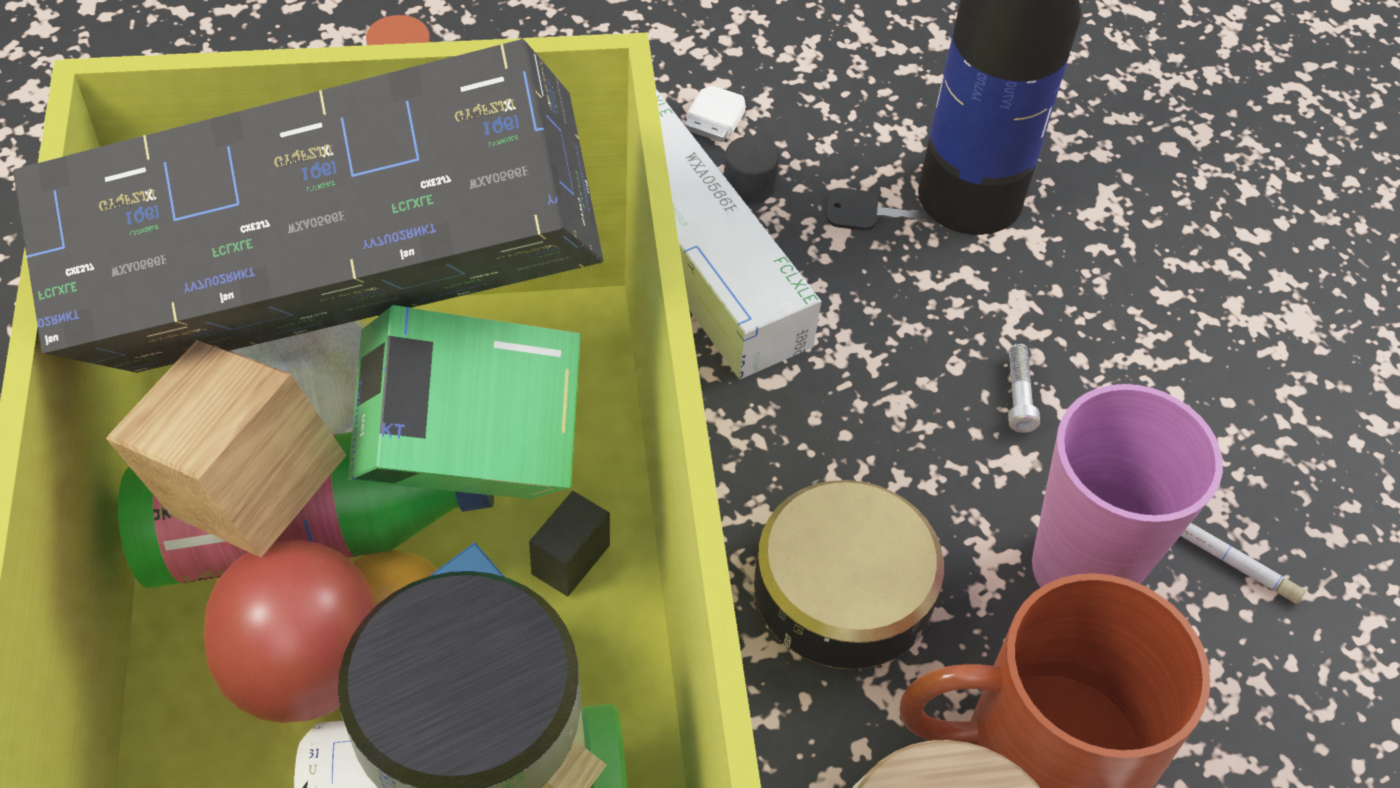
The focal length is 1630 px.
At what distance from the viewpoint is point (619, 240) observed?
2.749ft

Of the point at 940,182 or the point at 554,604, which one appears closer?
the point at 554,604

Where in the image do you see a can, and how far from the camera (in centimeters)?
(461, 686), 57.3 centimeters

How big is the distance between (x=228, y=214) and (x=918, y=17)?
532mm

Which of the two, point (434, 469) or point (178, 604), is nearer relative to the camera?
point (434, 469)

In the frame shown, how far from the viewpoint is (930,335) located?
0.861 meters

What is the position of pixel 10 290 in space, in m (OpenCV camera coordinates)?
(-0.360, -0.054, 0.850)

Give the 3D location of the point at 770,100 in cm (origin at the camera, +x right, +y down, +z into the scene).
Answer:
(4.2, -17.3, 96.0)

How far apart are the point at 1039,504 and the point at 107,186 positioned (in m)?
0.453

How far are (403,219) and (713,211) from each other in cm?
28.0

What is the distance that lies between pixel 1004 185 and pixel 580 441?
269 mm

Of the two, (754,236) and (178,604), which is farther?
(754,236)

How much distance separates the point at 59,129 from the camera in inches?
27.02

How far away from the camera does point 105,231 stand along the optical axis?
618mm

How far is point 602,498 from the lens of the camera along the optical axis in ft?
2.587

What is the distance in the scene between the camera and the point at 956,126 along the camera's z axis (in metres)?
0.851

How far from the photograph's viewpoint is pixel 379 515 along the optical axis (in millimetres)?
686

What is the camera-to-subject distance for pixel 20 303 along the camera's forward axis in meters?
0.631
